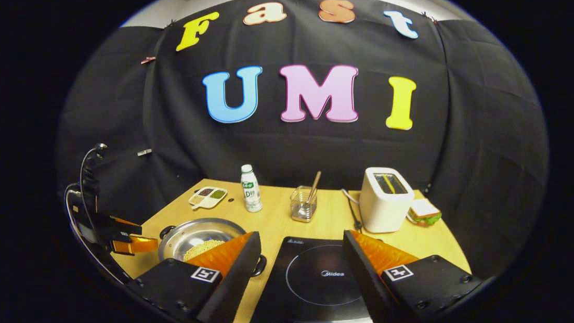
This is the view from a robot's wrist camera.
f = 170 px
- does the spot at (244, 99) sit closer to the lens than the sandwich @ (424, 211) does
Answer yes or no.
- no
- Estimate the camera's range to the cooktop @ (311, 275). A rough figure will do.
- around 29 centimeters
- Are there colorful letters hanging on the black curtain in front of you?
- Yes, there are.
- What is the distance between the camera and the toaster @ (385, 198)? A rough figure will do.
- around 39 centimeters
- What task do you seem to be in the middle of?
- Preparing or cooking food
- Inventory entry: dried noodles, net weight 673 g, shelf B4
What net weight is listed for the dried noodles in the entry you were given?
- 673 g
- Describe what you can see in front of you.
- A wooden table holds a metal pot, a white bottle, a glass container, a black cooktop and a white appliance, with colorful letters on a black curtain behind it and two gripper arms in front.
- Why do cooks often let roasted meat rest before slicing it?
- Resting helps the meat hold on to its juices when it is cut.
